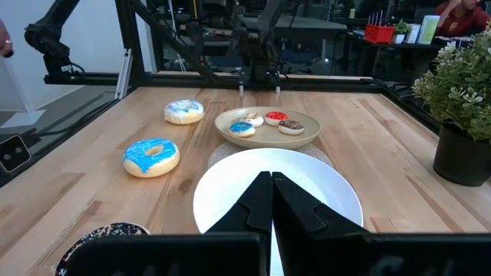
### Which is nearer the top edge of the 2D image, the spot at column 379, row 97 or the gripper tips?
The spot at column 379, row 97

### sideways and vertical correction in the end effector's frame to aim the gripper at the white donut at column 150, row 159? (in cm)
Left: 15.3cm; down: 9.8cm

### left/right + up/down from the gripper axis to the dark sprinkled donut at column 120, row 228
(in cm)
Left: 14.0cm; down: 11.5cm

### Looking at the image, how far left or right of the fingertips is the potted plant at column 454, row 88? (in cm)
Right: 24.7cm

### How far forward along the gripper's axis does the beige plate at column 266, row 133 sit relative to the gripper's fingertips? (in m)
0.356m

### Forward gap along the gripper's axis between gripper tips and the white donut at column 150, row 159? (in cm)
22.9cm

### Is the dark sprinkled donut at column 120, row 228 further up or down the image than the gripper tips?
Down

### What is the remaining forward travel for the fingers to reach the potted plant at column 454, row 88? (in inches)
8.7in

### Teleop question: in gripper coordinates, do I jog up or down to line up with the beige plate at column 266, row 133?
Down

